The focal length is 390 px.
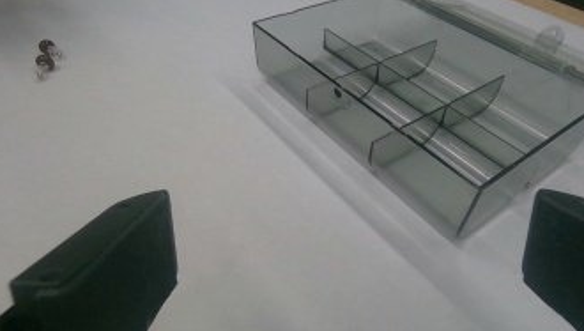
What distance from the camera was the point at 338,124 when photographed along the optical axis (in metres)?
0.228

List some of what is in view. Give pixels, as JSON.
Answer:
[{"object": "clear grey compartment box", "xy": [427, 101]}]

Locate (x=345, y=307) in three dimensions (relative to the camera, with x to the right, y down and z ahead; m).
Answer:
(0.024, 0.062, 0.164)

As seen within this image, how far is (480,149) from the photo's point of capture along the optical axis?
22.9 cm

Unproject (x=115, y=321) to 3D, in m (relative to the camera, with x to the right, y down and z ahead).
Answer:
(-0.031, 0.027, 0.067)

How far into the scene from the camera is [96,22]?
1.181 ft

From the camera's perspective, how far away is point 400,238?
19.0cm

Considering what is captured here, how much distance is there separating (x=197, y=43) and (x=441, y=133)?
21.4cm

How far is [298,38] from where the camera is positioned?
285 millimetres

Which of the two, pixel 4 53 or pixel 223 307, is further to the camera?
pixel 4 53

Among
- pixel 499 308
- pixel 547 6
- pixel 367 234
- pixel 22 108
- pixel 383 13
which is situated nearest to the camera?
pixel 499 308

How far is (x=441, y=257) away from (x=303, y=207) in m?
0.073

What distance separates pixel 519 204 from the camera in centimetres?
20.5

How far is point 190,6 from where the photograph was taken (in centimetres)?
38.6

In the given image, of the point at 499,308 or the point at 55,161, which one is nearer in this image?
the point at 499,308

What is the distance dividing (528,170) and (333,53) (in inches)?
6.71

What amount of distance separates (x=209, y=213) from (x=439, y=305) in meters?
0.120

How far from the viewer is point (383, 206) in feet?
0.672
